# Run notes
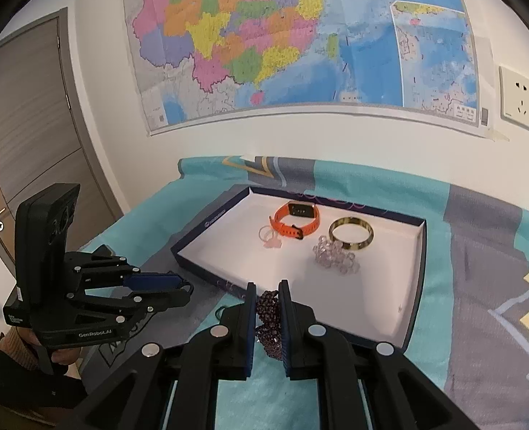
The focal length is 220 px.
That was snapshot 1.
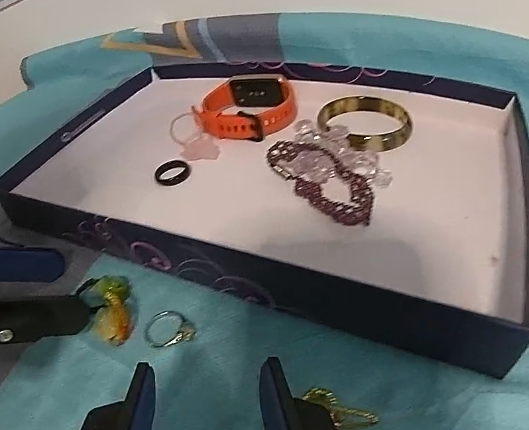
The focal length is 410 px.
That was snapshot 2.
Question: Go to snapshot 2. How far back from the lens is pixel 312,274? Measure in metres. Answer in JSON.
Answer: {"answer_m": 0.135}

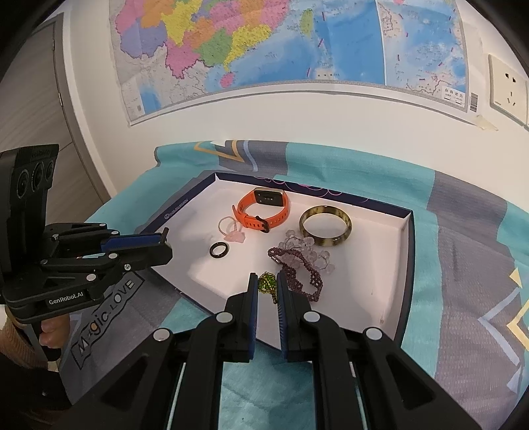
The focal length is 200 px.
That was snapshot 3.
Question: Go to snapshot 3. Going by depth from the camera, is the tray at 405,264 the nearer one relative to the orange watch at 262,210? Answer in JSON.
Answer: {"answer": true}

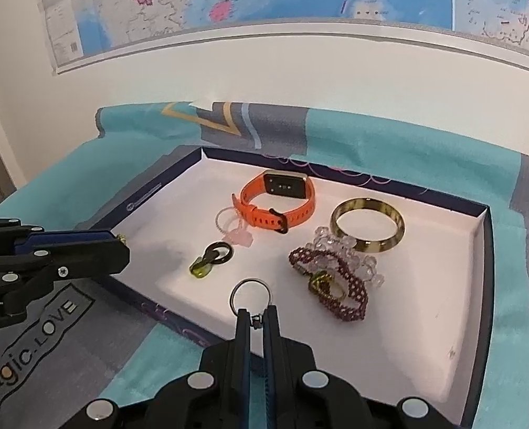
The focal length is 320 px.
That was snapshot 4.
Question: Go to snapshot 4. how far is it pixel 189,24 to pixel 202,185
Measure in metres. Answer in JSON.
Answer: {"answer_m": 0.248}

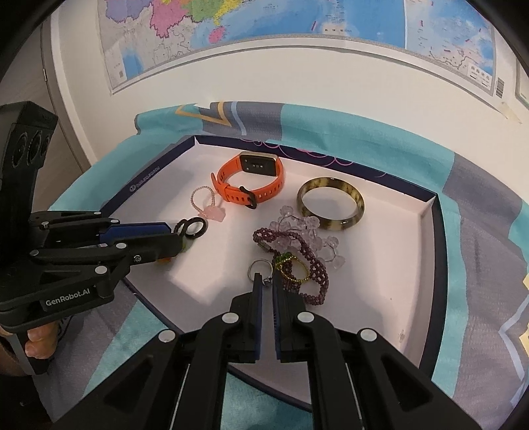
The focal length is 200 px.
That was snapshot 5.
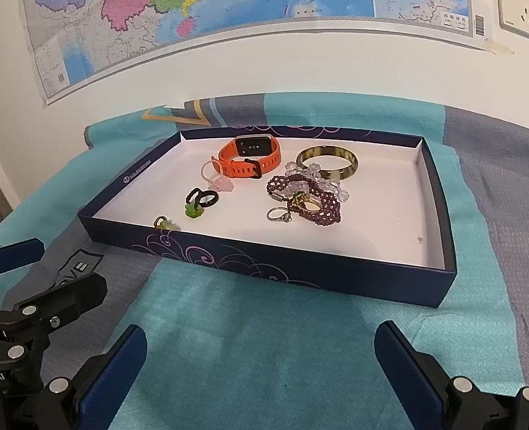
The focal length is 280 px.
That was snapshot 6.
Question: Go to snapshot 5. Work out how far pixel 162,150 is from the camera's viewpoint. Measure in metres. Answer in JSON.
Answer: {"answer_m": 0.300}

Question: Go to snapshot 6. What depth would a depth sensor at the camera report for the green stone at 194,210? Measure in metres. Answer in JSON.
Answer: {"answer_m": 0.236}

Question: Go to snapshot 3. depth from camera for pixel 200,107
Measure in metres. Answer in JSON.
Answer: {"answer_m": 0.380}

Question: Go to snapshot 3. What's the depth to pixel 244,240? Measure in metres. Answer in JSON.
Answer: {"answer_m": 0.237}

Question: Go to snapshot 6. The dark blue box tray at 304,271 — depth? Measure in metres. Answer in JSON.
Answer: {"answer_m": 0.157}

